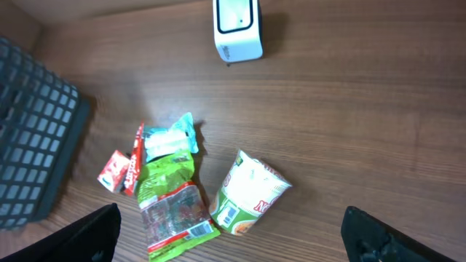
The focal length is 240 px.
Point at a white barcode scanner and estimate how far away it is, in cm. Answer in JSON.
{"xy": [237, 13], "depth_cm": 44.3}
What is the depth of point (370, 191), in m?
0.342
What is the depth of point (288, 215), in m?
0.369
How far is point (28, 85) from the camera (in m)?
0.470
